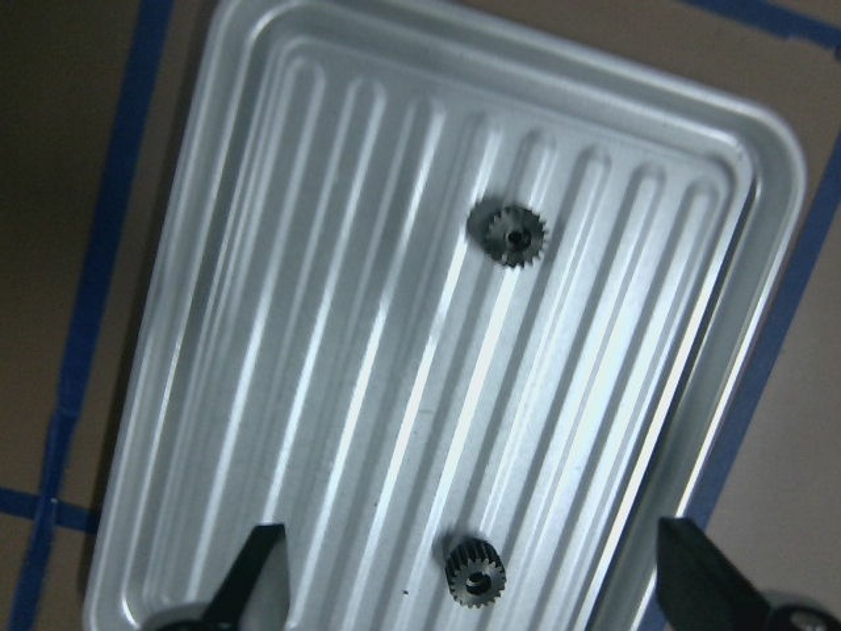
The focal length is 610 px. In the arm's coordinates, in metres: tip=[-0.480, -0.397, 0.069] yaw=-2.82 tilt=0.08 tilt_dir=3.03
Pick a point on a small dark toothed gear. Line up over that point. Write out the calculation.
Small dark toothed gear: at (475, 568)
Spot straight below the gripper: (443, 446)
Error right in the image ≈ 0.009 m
Error up in the image ≈ -0.044 m
Image right, in the arm's axes = (cos(yaw), sin(yaw)) = (cos(-2.82), sin(-2.82)) = (-0.949, -0.316)
Image up, in the arm's axes = (-sin(yaw), cos(yaw)) = (0.316, -0.949)
Move = error right × image right + error up × image up = 0.009 × (-0.949, -0.316) + (-0.044) × (0.316, -0.949) = (-0.022, 0.039) m
Target = tip + move = (-0.480, -0.397) + (-0.022, 0.039) = (-0.502, -0.358) m
Distance to move = √((-0.022)² + 0.039²) = 0.045 m
Lined up before the move (within 0.02 m)? 0.045 ≥ 0.02, so no
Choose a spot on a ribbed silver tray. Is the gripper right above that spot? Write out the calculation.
Ribbed silver tray: at (351, 380)
Spot straight below the gripper: (443, 446)
Error right in the image ≈ -0.032 m
Error up in the image ≈ 0.027 m
Image right, in the arm's axes = (cos(yaw), sin(yaw)) = (cos(-2.82), sin(-2.82)) = (-0.949, -0.316)
Image up, in the arm's axes = (-sin(yaw), cos(yaw)) = (0.316, -0.949)
Move = error right × image right + error up × image up = -0.032 × (-0.949, -0.316) + 0.027 × (0.316, -0.949) = (0.039, -0.016) m
Target = tip + move = (-0.480, -0.397) + (0.039, -0.016) = (-0.441, -0.413) m
Distance to move = √(0.039² + (-0.016)²) = 0.042 m
Lined up (within 0.02 m)? 0.042 ≥ 0.02, so no
